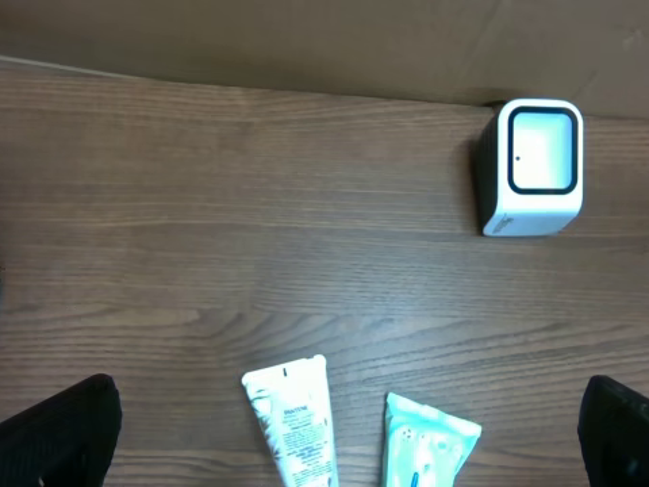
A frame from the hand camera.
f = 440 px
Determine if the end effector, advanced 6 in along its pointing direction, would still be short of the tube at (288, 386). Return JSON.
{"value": true}

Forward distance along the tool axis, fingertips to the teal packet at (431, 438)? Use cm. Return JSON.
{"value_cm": 20.2}

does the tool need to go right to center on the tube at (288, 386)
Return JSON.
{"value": false}

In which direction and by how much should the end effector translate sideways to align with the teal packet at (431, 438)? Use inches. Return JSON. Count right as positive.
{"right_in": 3.2}

